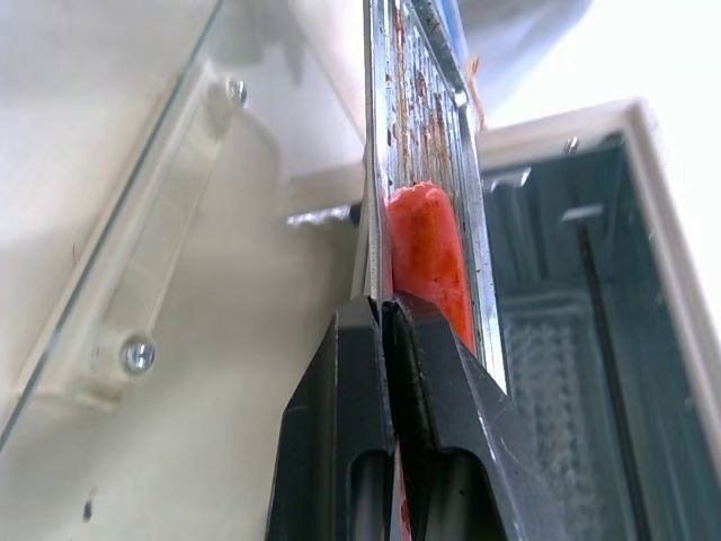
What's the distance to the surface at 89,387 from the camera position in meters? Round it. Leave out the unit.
0.14
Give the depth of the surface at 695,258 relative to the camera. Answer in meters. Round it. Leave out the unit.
0.18
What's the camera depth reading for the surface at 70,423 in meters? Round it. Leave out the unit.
0.13
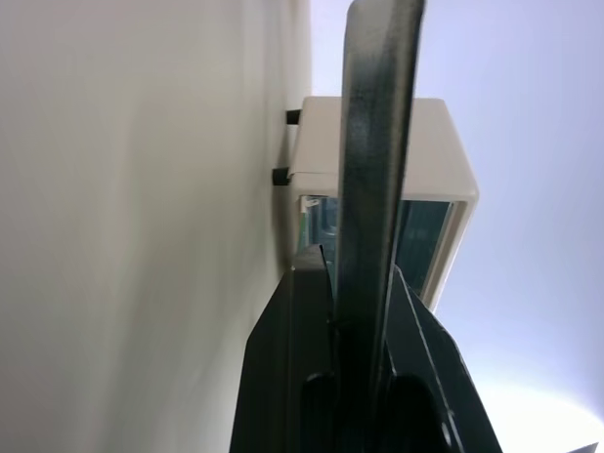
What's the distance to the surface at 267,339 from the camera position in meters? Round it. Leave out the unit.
0.06
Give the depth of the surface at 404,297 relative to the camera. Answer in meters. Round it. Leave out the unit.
0.07
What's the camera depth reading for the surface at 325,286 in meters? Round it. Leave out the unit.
0.07
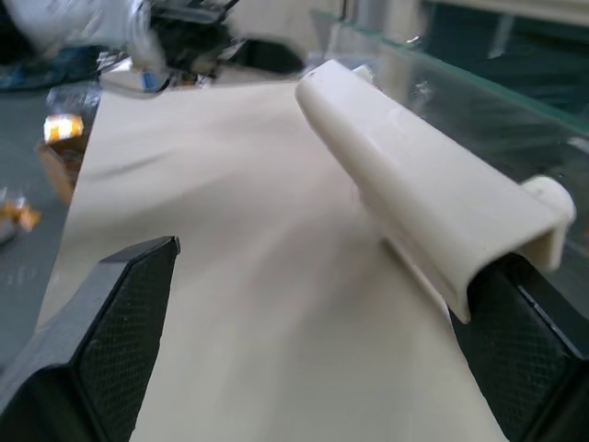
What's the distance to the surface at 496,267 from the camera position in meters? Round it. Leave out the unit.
0.07
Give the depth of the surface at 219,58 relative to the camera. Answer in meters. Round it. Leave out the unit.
0.29
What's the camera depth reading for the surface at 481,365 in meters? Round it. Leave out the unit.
0.08
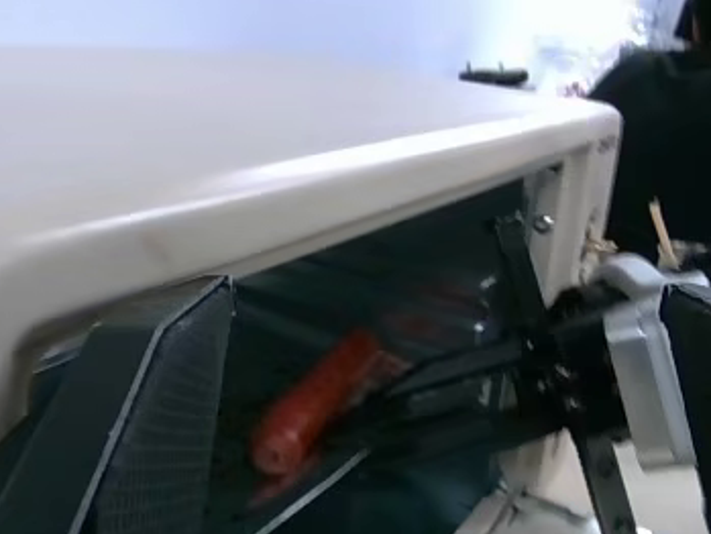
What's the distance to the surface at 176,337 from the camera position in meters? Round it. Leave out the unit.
0.09
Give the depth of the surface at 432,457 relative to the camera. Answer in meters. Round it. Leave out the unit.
0.28
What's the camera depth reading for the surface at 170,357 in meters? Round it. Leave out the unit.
0.08
